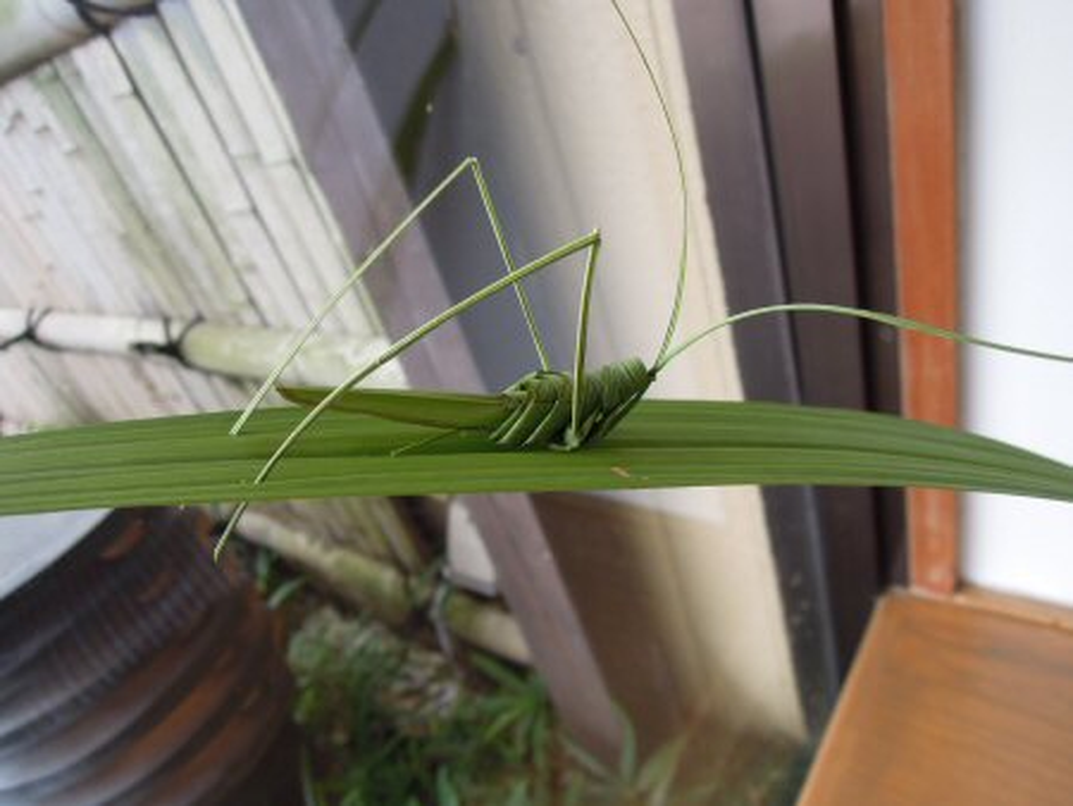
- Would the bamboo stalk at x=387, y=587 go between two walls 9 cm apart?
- yes
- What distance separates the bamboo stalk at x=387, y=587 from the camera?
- 79.9 cm
